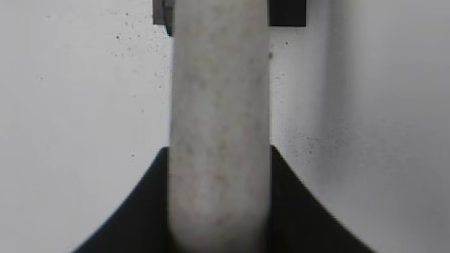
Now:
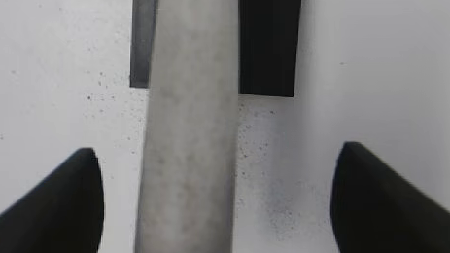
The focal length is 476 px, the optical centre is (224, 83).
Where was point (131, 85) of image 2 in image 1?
[154, 23]
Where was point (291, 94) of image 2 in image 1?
[303, 24]
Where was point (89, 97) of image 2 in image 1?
[118, 37]
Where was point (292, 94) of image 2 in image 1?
[304, 24]
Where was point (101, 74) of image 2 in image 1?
[127, 15]
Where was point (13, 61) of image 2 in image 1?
[47, 7]
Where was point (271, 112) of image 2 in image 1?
[286, 43]
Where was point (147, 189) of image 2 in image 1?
moved
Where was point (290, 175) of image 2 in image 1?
[306, 103]
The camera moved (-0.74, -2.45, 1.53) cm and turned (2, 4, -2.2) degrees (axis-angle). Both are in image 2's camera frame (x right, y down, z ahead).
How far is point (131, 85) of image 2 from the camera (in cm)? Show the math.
Match in image 1: (154, 23)
Lens distortion: small
With the camera's turn undone = (154, 23) rotated by (-2, -4, 2.2) degrees = (122, 36)
Shift in y = 36 - 85 = -49 px
Pixels from centre = 36 - 83 = -47 px
Depth = (focal length × move down - pixels from centre × move ahead) / shift = (476 × (-2.45) - (-47) × 1.53) / (-49) = (-1166.2 - (-71.91)) / (-49) = -1094.29 / (-49) = 22.3 cm
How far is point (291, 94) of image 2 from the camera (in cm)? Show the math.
Match in image 1: (303, 24)
Lens distortion: small
With the camera's turn undone = (303, 24) rotated by (-2, -4, 2.2) degrees = (271, 44)
Shift in y = 44 - 94 = -50 px
Pixels from centre = 44 - 83 = -39 px
Depth = (focal length × move down - pixels from centre × move ahead) / shift = (476 × (-2.45) - (-39) × 1.53) / (-50) = (-1166.2 - (-59.67)) / (-50) = -1106.53 / (-50) = 22.1 cm
